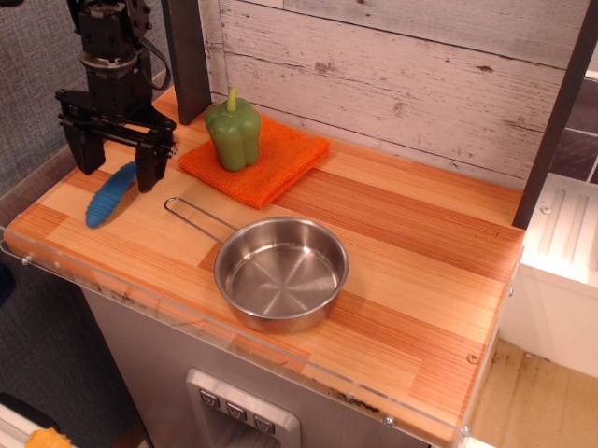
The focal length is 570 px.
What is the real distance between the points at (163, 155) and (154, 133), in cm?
1.9
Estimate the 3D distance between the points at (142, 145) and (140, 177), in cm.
3.2
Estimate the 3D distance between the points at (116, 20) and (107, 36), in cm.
1.4
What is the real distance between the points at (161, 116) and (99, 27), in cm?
7.9
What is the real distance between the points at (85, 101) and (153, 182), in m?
0.083
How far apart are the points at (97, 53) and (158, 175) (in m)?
0.114
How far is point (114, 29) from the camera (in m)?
0.391
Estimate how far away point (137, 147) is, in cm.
43.9
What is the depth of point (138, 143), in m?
0.442
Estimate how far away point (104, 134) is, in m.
0.456
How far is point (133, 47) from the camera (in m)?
0.423
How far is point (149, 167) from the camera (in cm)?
44.8
